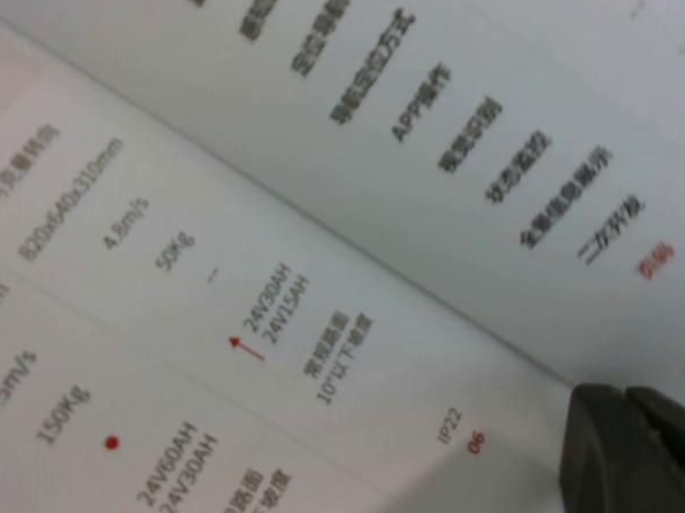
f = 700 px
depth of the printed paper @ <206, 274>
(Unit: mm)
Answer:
114 millimetres
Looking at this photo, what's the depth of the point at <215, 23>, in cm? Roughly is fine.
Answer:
12 centimetres
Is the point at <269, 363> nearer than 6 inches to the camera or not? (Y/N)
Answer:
Y
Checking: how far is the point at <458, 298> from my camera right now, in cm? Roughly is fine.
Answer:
13 centimetres
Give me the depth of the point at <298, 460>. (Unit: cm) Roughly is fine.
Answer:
11 centimetres
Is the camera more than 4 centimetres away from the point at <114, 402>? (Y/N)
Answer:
Y
